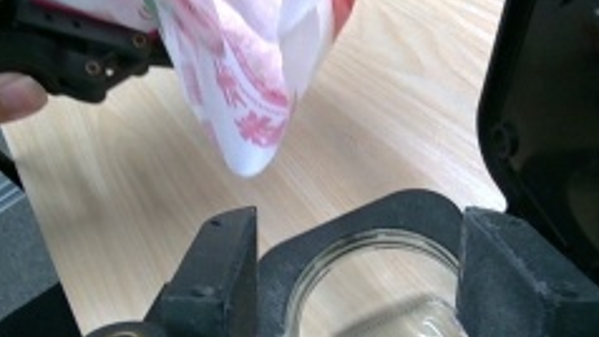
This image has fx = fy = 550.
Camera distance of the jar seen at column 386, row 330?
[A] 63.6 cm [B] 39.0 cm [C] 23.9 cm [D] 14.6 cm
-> C
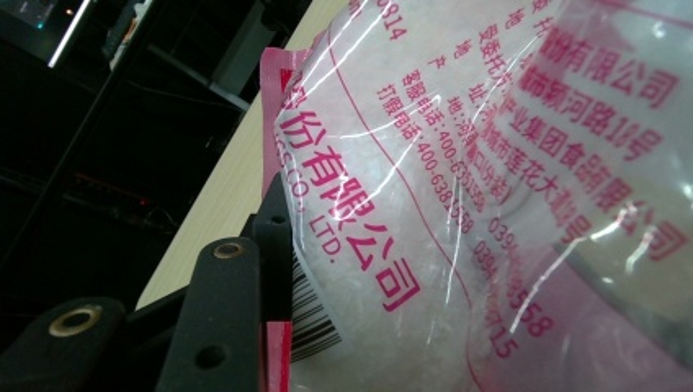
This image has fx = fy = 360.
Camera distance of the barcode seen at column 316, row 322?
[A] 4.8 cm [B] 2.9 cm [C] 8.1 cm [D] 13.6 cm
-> C
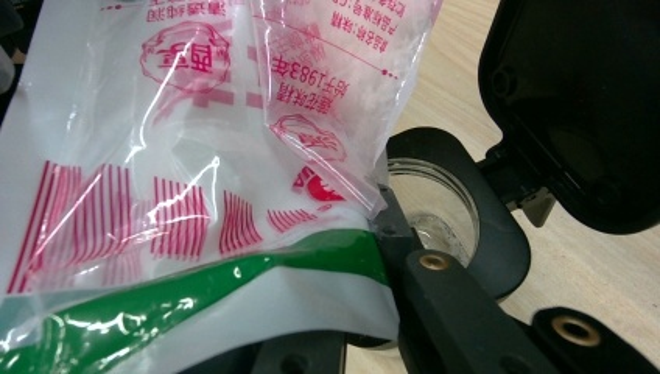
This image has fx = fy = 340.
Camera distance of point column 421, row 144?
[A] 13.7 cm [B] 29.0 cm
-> A
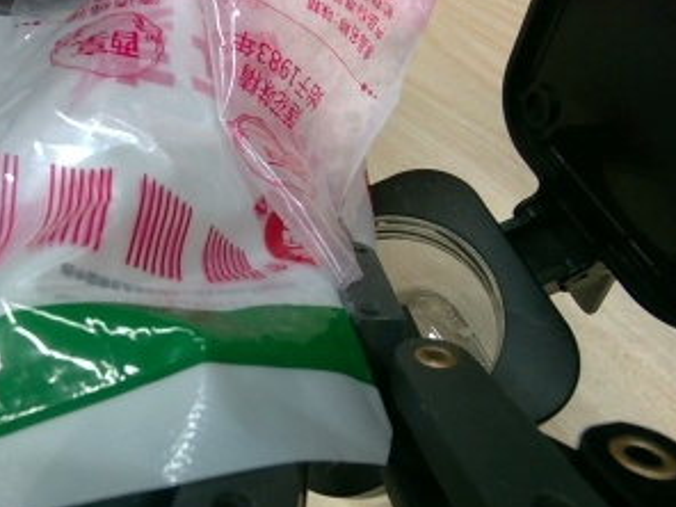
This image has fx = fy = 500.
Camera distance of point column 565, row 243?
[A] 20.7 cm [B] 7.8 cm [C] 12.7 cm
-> C
